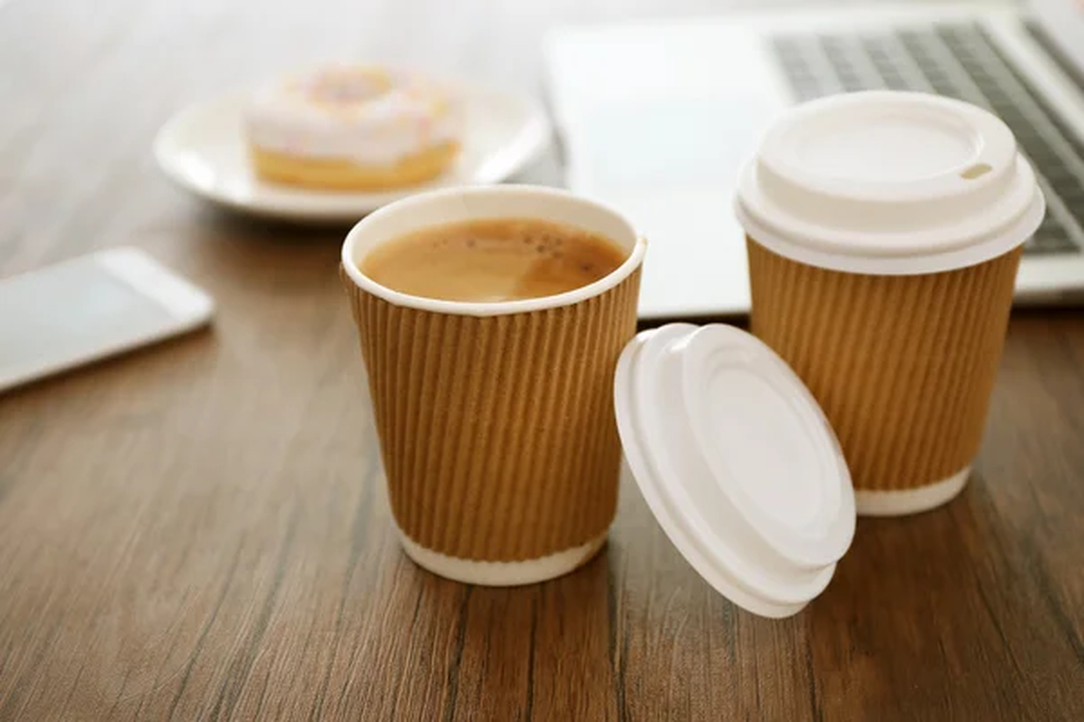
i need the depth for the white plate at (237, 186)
71.5 cm
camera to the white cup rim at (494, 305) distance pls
46.5 cm
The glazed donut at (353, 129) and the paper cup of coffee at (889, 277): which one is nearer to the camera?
The paper cup of coffee
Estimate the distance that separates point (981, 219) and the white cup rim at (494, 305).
13.1 cm
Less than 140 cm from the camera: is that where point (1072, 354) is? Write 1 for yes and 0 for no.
1
